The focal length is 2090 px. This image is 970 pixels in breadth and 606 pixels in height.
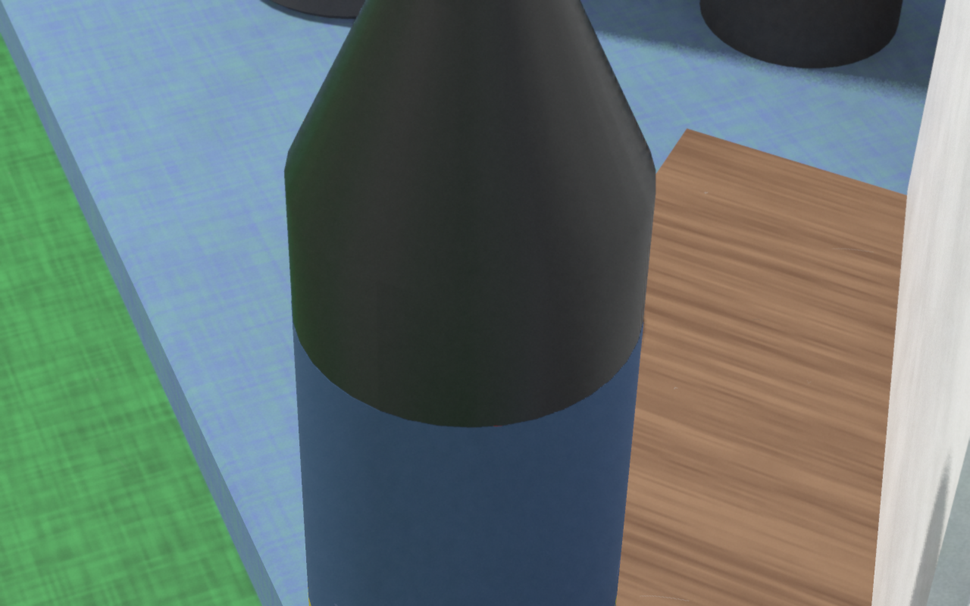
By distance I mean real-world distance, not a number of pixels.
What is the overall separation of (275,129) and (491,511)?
0.33 m

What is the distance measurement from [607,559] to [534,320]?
0.310ft

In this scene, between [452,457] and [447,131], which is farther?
[452,457]

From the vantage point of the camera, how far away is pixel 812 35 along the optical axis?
76.3 centimetres

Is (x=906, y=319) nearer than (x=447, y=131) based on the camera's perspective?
No

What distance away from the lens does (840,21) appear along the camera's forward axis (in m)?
0.76

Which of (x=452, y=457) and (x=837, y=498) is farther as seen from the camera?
(x=837, y=498)

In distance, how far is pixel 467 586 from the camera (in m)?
0.46

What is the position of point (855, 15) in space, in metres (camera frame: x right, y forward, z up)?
(0.135, 0.760, 0.104)

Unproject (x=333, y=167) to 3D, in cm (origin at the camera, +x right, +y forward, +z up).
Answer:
(-2.9, 40.4, 2.6)

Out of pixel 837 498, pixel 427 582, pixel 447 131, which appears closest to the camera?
pixel 447 131

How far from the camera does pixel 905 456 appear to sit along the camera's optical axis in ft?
1.78

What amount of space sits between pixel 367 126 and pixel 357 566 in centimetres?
11.5

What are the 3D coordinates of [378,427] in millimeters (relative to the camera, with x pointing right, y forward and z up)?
(-22, 430, -26)

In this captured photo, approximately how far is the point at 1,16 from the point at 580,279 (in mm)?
466

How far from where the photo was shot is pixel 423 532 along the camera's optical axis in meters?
0.45

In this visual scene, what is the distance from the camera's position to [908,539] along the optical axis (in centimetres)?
49.3

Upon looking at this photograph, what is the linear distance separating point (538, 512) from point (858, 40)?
0.37m

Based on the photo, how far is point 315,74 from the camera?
0.76 m

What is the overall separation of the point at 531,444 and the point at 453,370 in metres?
0.03

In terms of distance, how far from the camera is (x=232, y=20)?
78.8cm

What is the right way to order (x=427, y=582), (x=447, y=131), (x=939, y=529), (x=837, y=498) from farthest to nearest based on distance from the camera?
(x=837, y=498) > (x=427, y=582) > (x=939, y=529) > (x=447, y=131)

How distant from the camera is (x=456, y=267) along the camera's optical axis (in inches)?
15.64
